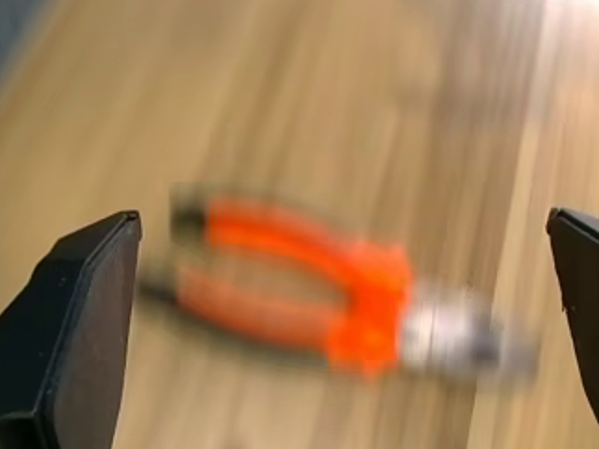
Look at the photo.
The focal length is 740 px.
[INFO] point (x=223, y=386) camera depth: 292 mm.
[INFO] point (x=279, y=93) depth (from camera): 350 mm.
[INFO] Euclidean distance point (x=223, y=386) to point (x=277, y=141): 114 mm.
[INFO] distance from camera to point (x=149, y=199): 328 mm.
